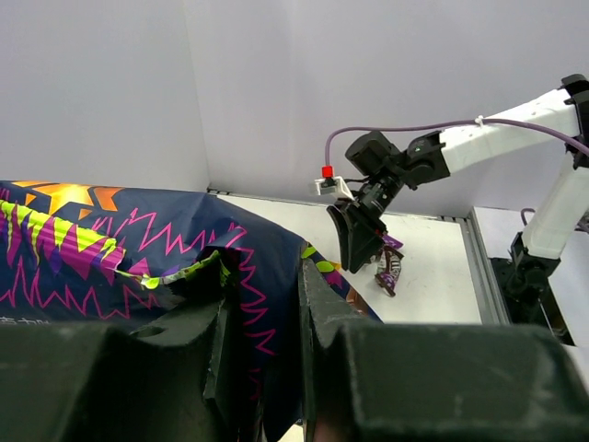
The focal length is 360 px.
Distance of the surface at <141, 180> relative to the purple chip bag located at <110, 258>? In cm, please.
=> About 69.1 centimeters
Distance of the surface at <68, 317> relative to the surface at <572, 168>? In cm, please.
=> About 67.5 centimeters
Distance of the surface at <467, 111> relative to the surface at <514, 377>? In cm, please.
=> About 91.4 centimeters
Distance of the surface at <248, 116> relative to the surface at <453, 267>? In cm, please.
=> About 61.7 centimeters
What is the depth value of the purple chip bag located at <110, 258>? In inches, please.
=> About 3.6 inches
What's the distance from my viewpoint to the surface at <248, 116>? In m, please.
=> About 0.921 meters
